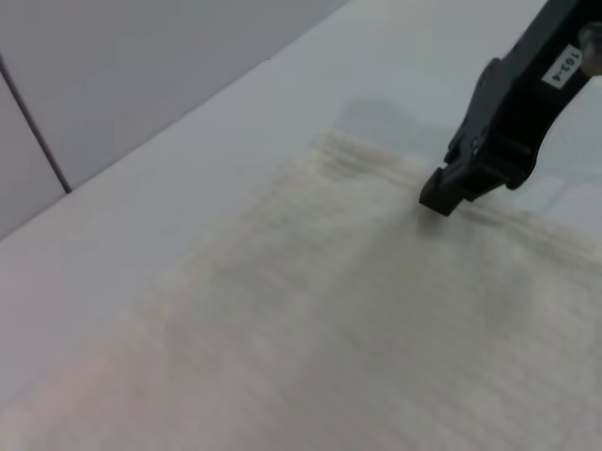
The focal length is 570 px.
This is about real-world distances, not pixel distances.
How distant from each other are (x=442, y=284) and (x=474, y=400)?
0.079 m

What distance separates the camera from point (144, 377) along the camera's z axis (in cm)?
33.6

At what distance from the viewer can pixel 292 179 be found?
0.435m

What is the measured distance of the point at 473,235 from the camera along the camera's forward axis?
0.390 meters

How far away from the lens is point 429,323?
13.65 inches

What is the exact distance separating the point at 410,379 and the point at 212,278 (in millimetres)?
142

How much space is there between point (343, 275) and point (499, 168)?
0.392ft

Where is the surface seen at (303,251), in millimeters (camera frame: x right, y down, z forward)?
(6, 16, 390)

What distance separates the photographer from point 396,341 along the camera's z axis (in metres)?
0.340

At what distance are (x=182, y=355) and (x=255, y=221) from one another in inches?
4.39

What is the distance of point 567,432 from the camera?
296 millimetres

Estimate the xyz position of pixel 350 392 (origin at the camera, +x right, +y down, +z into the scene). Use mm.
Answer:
(31, 92, 320)

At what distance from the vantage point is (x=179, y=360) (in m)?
0.343

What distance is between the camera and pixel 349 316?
1.163ft

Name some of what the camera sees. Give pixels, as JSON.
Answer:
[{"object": "grey wall", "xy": [113, 76]}]
